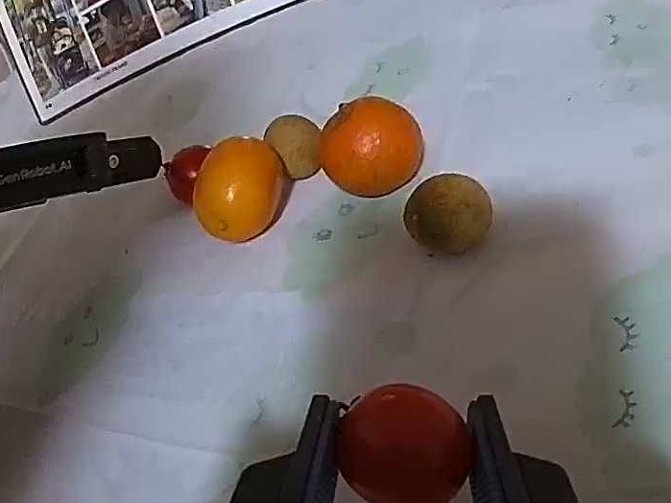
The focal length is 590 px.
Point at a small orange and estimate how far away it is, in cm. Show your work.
Position in the image: (369, 147)
Endpoints: (335, 183), (407, 111)
Size in pixels = √((407 − 335)² + (183 − 111)²) = 102 px
Actual size ≈ 3.7 cm
Distance from the camera = focal length × actual size ÷ size in pixels = 590 × 3.7 ÷ 102 = 21.4 cm
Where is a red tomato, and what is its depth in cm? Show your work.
Position in the image: (401, 445)
Endpoints: (356, 401), (452, 497)
Size in pixels = √((452 − 356)² + (497 − 401)²) = 136 px
Actual size ≈ 2.7 cm
Distance from the camera = focal length × actual size ÷ size in pixels = 590 × 2.7 ÷ 136 = 11.7 cm
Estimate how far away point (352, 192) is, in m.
0.222
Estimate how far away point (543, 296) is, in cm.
16.8
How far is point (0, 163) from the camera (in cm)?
15.8
